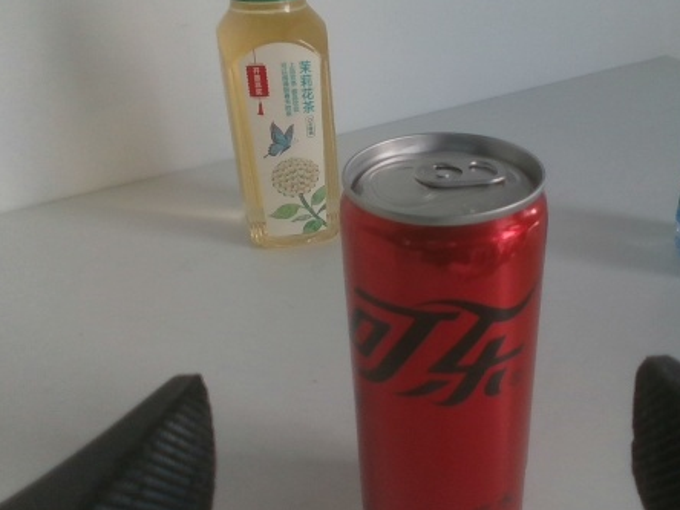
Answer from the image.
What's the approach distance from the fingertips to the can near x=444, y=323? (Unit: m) Approx. 0.055 m.
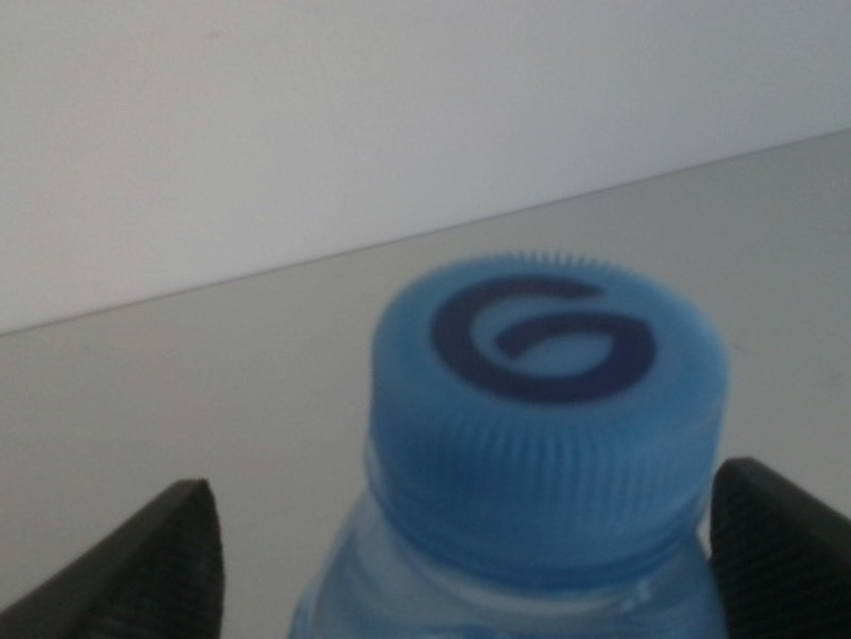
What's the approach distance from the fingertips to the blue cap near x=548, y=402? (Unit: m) Approx. 0.184 m.
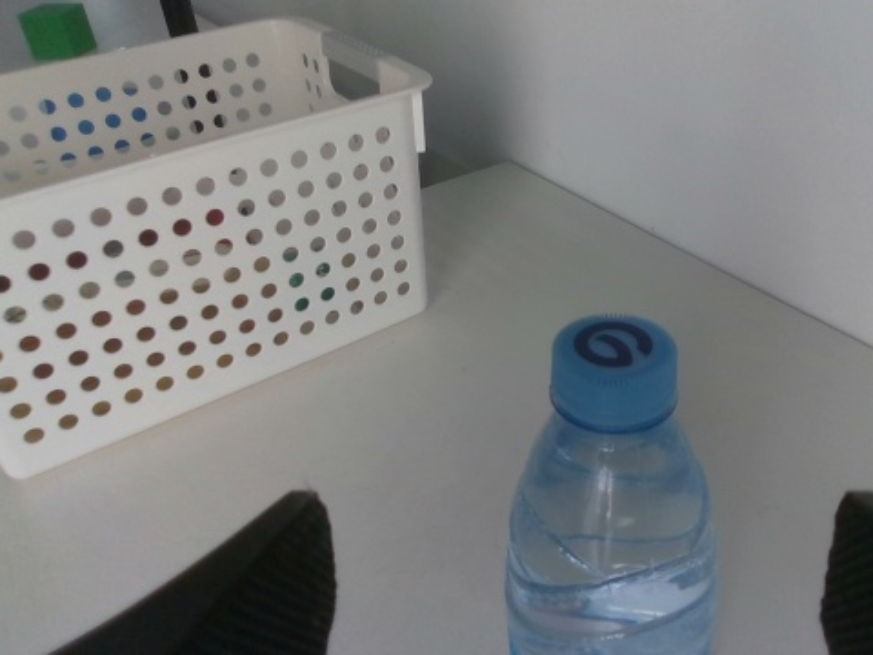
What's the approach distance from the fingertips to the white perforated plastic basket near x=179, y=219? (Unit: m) Approx. 0.277 m.
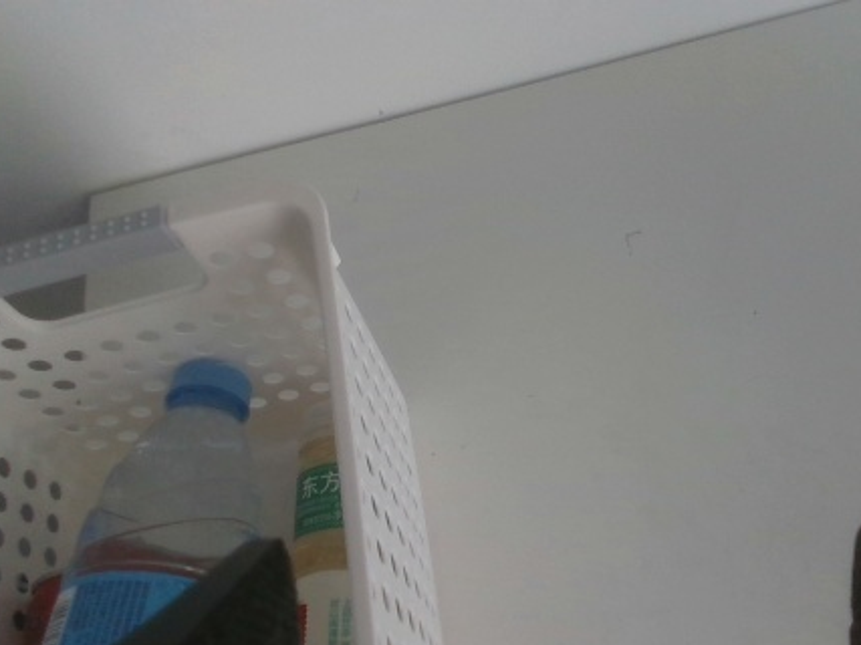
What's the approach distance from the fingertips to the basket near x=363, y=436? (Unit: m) Approx. 0.158 m.
